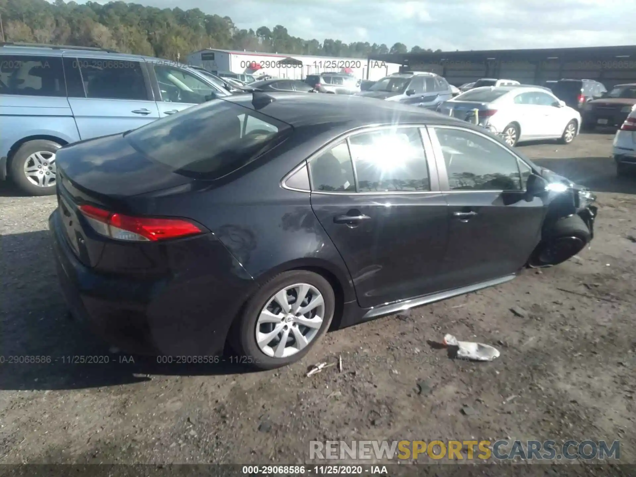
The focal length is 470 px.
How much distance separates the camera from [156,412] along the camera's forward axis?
2.70 metres

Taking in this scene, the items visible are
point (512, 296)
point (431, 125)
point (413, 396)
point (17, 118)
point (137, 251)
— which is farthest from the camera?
point (17, 118)

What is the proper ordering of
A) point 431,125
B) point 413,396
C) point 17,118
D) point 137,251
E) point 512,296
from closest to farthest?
point 137,251 < point 413,396 < point 431,125 < point 512,296 < point 17,118

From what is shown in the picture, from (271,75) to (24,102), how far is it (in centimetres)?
4341

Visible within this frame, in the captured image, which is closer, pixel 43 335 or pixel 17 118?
pixel 43 335

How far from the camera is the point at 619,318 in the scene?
400 cm

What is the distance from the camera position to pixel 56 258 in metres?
2.98

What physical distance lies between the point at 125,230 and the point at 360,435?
168 cm

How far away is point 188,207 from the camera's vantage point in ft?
8.26

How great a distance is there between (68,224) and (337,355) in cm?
193

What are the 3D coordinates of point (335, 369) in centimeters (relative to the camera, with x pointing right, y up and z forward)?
(12, -87, 317)

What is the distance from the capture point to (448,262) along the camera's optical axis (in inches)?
144

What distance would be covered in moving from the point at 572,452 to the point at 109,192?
2.90 m

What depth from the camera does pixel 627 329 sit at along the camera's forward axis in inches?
151

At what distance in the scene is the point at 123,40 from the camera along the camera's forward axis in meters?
60.2

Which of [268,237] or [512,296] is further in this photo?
[512,296]

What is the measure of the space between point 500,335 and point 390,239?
4.16 ft

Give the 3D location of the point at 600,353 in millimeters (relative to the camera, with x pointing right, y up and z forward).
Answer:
(2094, -854, 3516)

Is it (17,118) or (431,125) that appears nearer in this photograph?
(431,125)

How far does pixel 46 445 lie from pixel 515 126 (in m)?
11.7

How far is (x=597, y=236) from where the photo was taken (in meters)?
5.92

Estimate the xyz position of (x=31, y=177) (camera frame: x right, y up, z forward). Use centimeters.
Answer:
(-374, 80, 620)

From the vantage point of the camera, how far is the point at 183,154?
304cm
